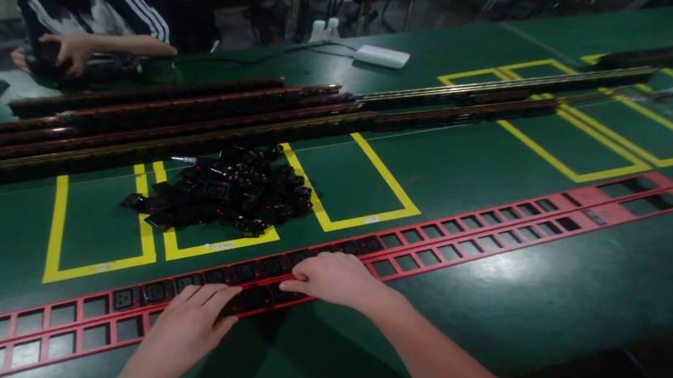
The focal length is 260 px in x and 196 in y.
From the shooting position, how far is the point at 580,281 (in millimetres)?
490

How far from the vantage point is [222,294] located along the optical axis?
0.879 feet

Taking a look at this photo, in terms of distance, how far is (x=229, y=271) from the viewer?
13.30 inches

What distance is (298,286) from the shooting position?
1.054 feet

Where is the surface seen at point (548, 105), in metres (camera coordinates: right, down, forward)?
(0.488, -0.249, 0.834)

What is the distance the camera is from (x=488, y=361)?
36.9cm

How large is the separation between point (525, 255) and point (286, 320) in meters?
0.428

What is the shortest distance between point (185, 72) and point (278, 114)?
0.345 m

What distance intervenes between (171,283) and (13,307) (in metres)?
0.252

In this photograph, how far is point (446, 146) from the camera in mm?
701

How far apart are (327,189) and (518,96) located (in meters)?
0.618

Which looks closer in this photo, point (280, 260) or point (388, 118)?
point (280, 260)

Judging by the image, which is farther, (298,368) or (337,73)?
(337,73)

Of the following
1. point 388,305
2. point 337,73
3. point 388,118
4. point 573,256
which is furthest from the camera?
point 337,73

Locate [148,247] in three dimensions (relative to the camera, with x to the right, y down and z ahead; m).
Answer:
(-0.316, 0.126, 0.367)

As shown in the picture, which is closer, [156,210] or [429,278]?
[156,210]

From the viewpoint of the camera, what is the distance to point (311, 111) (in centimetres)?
66.4

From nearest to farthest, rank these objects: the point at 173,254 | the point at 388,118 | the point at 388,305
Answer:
the point at 388,305 < the point at 173,254 < the point at 388,118

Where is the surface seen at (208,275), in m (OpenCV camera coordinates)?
(-0.182, 0.165, 0.325)

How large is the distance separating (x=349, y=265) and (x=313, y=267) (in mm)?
45

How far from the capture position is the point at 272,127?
601mm

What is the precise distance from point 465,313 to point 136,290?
488mm

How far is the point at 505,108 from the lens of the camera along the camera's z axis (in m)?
0.805
